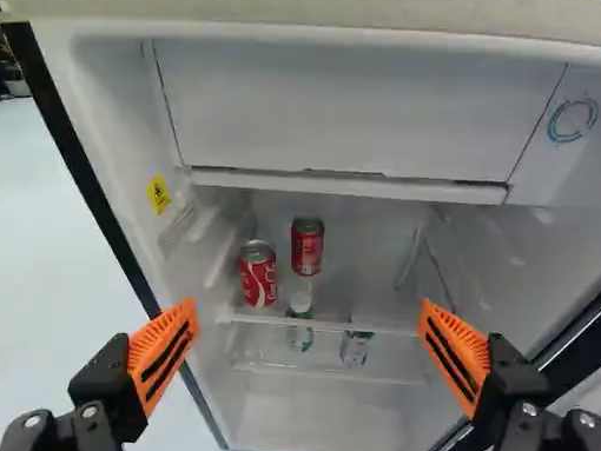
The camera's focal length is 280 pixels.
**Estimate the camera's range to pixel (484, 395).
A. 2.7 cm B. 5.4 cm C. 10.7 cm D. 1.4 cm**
C.

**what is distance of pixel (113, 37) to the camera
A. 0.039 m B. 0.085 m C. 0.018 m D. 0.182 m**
D.

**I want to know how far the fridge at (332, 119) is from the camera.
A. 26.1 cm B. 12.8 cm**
A.

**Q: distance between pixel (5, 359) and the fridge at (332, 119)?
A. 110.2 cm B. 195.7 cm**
A.

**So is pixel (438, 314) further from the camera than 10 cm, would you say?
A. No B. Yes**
B.

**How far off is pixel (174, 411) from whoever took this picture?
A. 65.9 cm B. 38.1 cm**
A.

